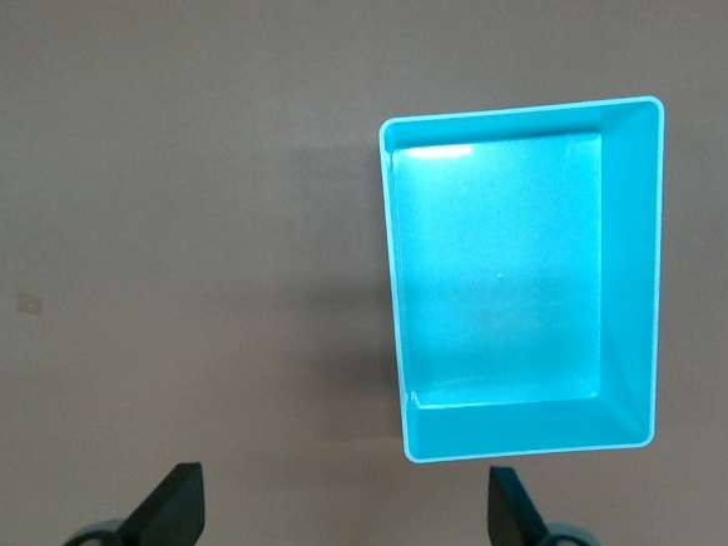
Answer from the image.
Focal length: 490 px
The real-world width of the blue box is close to 26.0 centimeters.
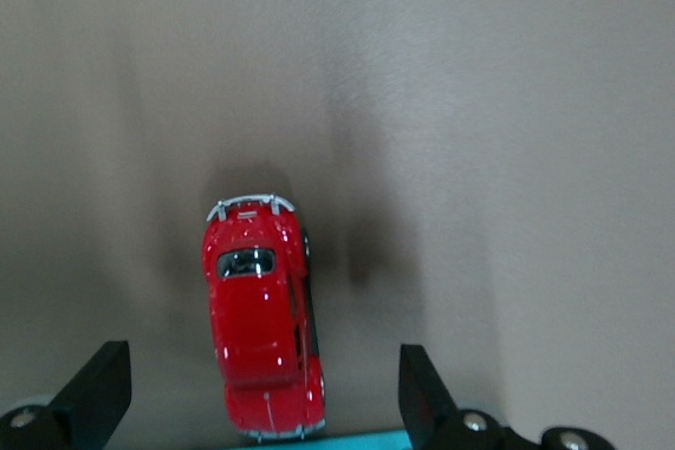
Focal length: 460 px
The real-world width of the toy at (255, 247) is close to 4.4 centimeters.
